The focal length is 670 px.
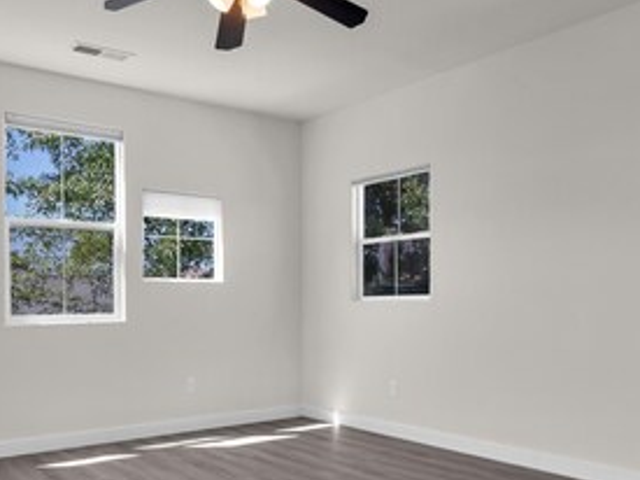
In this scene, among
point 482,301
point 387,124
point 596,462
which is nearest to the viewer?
point 596,462

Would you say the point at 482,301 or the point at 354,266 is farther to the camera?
the point at 354,266

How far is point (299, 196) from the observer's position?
671 centimetres

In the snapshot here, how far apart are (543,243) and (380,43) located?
174 cm

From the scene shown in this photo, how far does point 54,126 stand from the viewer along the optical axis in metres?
5.18

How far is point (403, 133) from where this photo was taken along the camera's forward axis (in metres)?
5.72

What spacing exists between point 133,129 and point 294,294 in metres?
2.19

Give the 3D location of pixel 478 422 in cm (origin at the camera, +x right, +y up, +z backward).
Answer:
(116, -136, -488)

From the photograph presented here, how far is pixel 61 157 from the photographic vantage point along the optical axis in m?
5.24

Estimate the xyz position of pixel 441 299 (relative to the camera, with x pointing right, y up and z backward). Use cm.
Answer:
(93, -49, -528)

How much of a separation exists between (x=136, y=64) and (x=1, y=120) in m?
1.06

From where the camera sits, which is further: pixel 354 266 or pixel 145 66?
pixel 354 266

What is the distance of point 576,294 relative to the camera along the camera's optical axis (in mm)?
4418

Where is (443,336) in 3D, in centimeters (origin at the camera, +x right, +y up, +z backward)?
(95, -77, -522)

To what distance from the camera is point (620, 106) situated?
432 cm

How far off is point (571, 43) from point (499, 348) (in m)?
2.05

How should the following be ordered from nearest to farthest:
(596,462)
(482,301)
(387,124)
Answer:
(596,462)
(482,301)
(387,124)

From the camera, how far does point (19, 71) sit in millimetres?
5005

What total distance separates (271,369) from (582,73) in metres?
3.62

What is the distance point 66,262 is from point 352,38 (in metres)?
2.72

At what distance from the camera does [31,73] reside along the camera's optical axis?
5065 millimetres

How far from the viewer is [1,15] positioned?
4.10m

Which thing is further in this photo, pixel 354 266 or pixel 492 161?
pixel 354 266
